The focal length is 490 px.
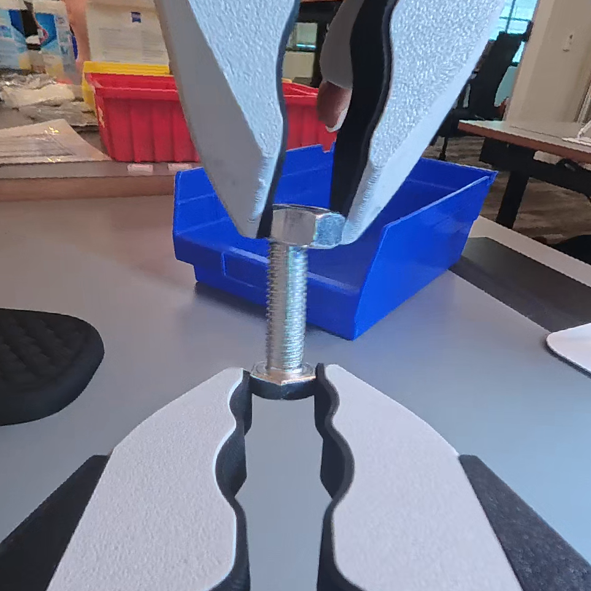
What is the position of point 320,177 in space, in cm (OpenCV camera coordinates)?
(3.1, -13.7, 67.5)

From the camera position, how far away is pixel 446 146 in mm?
5459

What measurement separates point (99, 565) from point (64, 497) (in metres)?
0.018

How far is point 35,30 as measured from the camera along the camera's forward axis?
1.540 metres

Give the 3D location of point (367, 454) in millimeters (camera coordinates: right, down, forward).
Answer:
(14, 31, 91)

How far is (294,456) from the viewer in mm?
292

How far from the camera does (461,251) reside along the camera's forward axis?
0.618 m

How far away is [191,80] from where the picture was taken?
4.12 inches

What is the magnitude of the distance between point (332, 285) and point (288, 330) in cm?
28.9

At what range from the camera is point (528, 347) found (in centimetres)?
44.4

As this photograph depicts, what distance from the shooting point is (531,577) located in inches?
2.55

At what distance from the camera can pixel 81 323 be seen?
39.1 centimetres

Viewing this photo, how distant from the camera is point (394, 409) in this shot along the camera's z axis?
0.348 feet

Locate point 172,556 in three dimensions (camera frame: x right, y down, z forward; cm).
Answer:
(-1.9, 3.9, 6.7)
